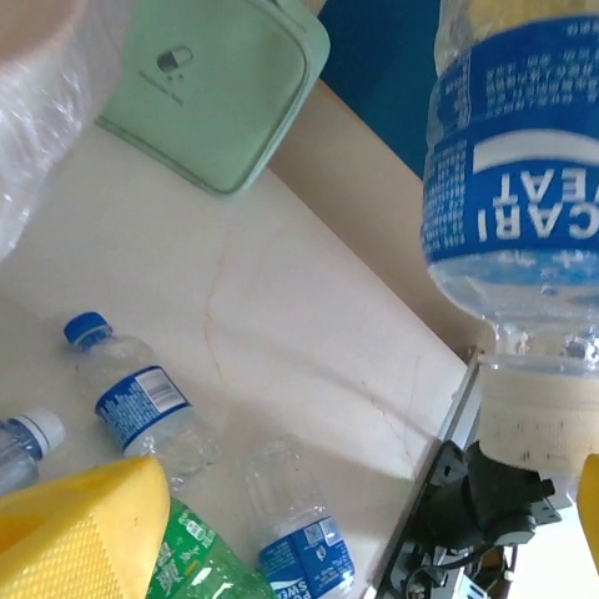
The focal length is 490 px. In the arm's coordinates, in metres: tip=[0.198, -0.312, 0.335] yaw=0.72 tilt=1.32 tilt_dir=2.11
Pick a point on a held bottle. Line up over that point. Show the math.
Held bottle: at (575, 187)
Where the gripper would land: below the picture
Error right in the picture ≈ 0.014 m
Error up in the picture ≈ 0.045 m
Picture right, in the arm's axes = (cos(yaw), sin(yaw)) = (cos(0.72), sin(0.72)) = (0.752, 0.659)
Picture up, in the arm's axes = (-sin(yaw), cos(yaw)) = (-0.659, 0.752)
Move = error right × picture right + error up × picture up = 0.014 × (0.752, 0.659) + 0.045 × (-0.659, 0.752) = (-0.019, 0.043) m
Goal = tip + move = (0.198, -0.312) + (-0.019, 0.043) = (0.179, -0.269) m
Distance to move = √((-0.019)² + 0.043²) = 0.047 m
Lined up before the move (within 0.02 m)? 0.047 ≥ 0.02, so no
